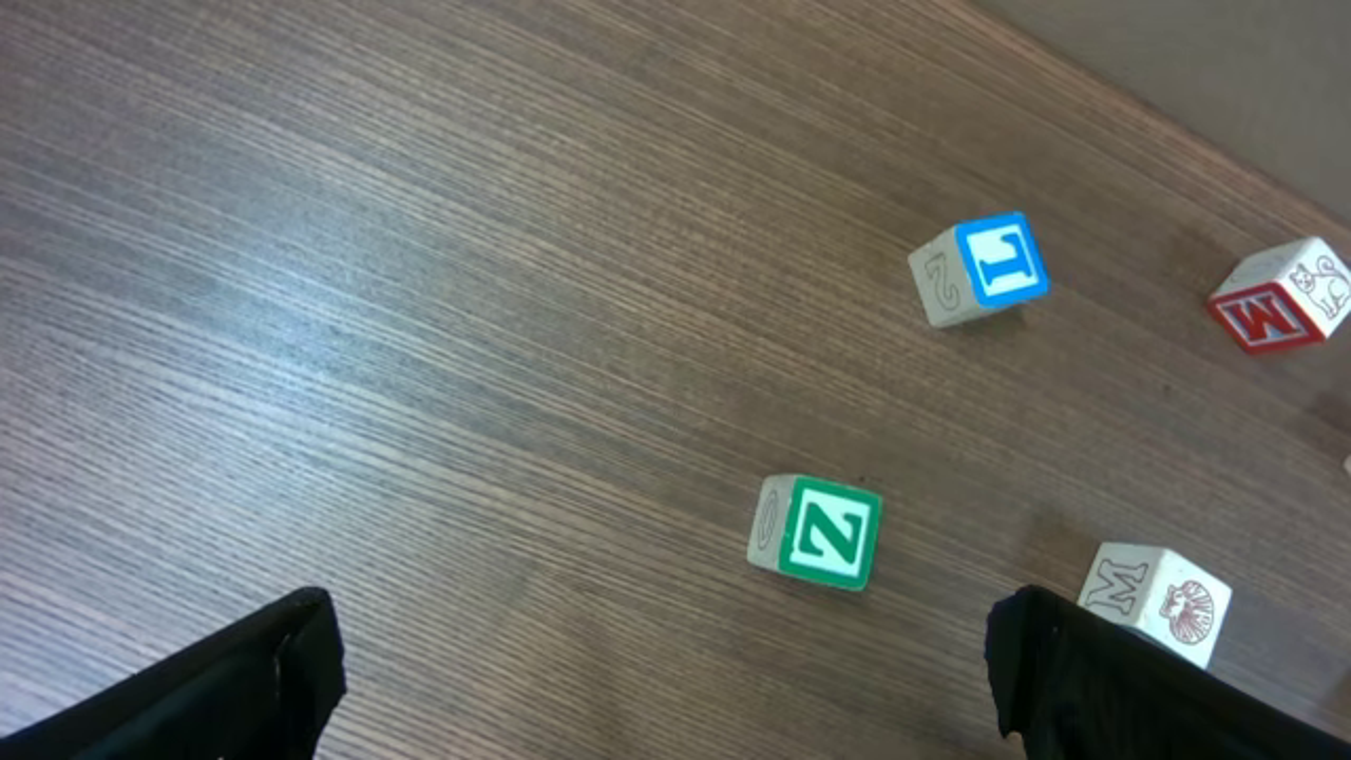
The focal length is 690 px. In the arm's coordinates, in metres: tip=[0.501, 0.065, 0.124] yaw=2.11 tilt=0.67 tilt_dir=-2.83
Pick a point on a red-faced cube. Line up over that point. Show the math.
Red-faced cube: at (1282, 298)
Spot straight below the gripper: (599, 561)
Offset right in the image: about 0.259 m
Offset up in the image: about 0.101 m
Image right, in the arm's axes = (cos(yaw), sin(yaw)) = (cos(2.11), sin(2.11)) = (-0.513, 0.858)
Image up, in the arm's axes = (-sin(yaw), cos(yaw)) = (-0.858, -0.513)
Move = offset right * image right + offset up * image up = 0.259 * (-0.513, 0.858) + 0.101 * (-0.858, -0.513) = (-0.220, 0.170) m
Goal = tip + move = (0.501, 0.065) + (-0.220, 0.170) = (0.281, 0.235) m
Distance to move = sqrt((-0.220)^2 + 0.170^2) = 0.278 m
Lined up to begin with (within 0.02 m)? 0.278 >= 0.02, so no
